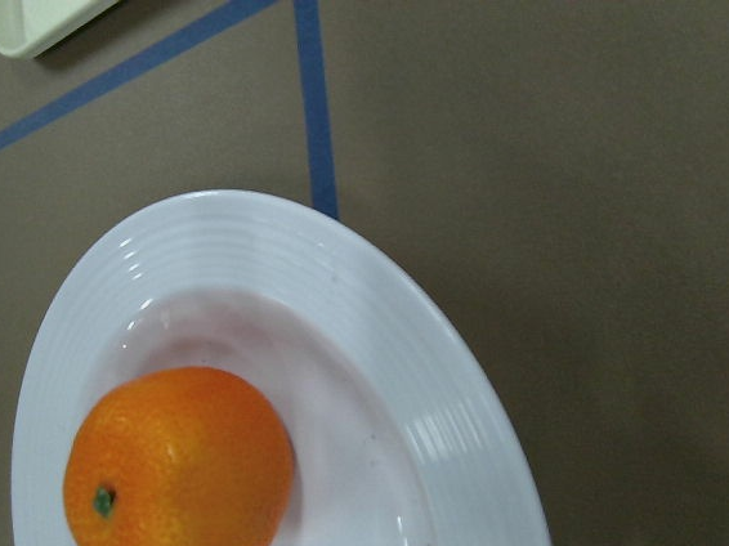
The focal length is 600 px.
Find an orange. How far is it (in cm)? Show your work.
Position in the image: (182, 466)
Endpoints: (68, 525), (287, 438)
Apparent size = √((287 − 68)² + (525 − 438)²) = 236 px
Real size ≈ 7.1 cm
Distance from the camera = focal length × real size / apparent size = 600 × 7.1 / 236 = 18.1 cm
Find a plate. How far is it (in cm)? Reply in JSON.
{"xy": [414, 518], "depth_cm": 16.5}
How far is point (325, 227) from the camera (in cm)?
16.5
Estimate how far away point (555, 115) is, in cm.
16.1
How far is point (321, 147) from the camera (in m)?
0.20
